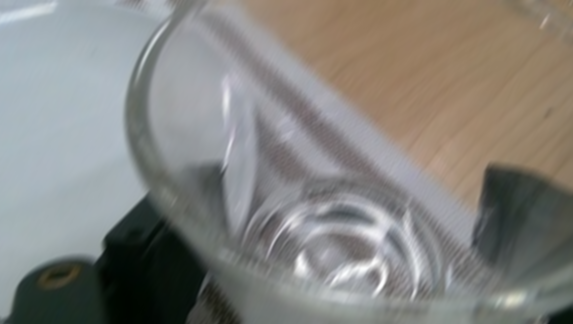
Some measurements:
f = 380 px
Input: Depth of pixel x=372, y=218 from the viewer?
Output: It's 4.7 inches away.
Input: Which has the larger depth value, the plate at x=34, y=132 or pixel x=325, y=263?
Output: It would be the plate at x=34, y=132.
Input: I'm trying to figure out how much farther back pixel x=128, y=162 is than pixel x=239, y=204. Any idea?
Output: By about 1.4 inches.
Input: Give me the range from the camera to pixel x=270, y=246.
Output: About 4.4 inches from the camera.
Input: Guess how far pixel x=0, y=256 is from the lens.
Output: Looks like 5.1 inches.
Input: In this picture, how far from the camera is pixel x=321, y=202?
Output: That's 4.9 inches.
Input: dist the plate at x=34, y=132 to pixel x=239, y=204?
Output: Estimated: 4.0 inches.
